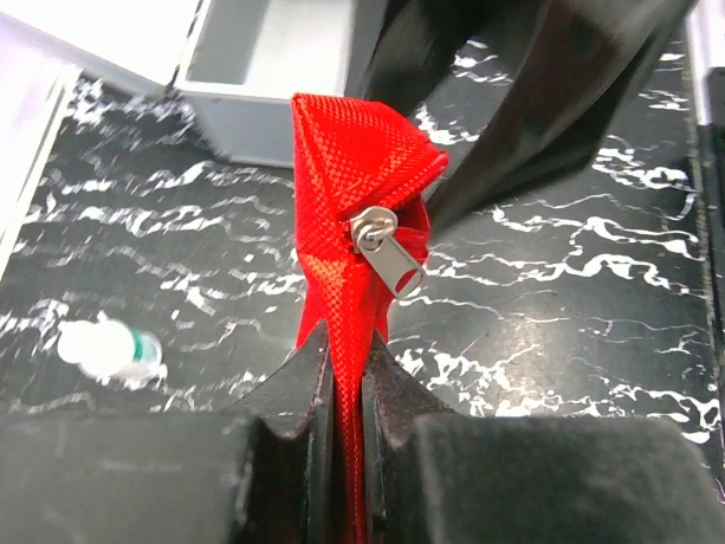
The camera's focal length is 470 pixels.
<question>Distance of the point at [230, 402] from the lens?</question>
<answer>It's about 42.2 centimeters away.</answer>
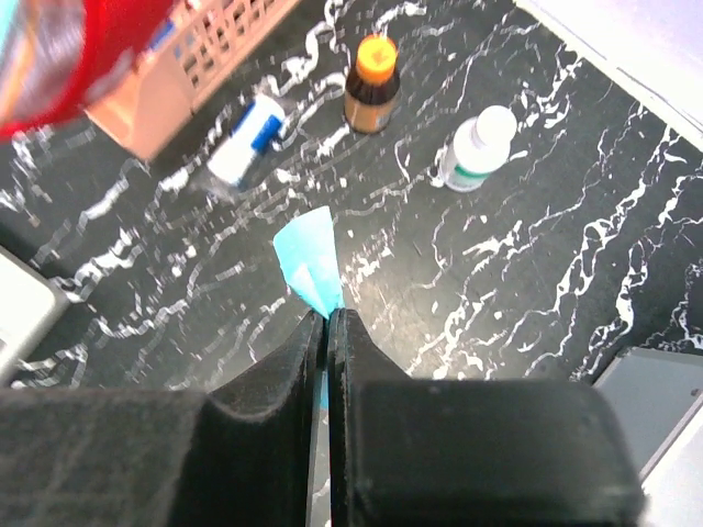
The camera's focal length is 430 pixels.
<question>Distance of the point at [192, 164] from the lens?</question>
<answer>It's about 40.2 centimeters away.</answer>
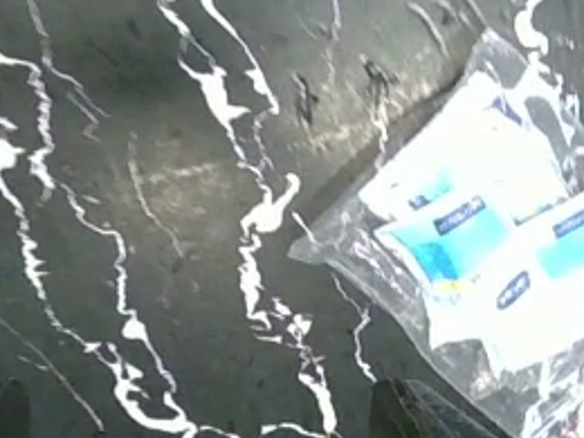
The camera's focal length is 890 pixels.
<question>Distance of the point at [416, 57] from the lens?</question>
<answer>It's about 26.3 centimeters away.</answer>
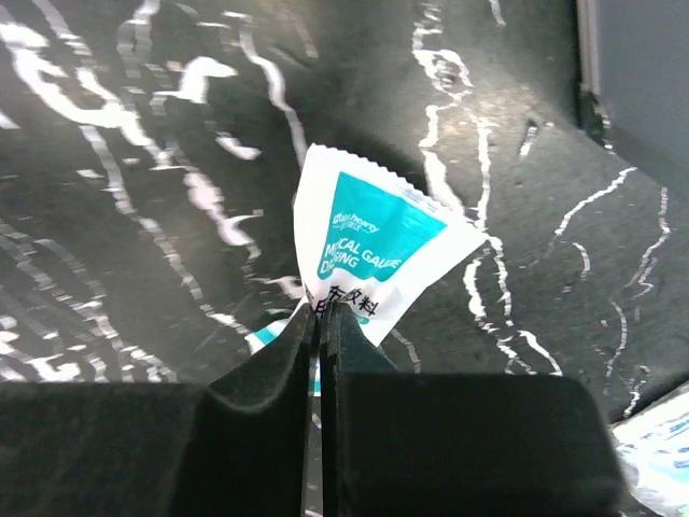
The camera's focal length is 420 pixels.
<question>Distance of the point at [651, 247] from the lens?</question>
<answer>It's about 14.2 centimeters away.</answer>
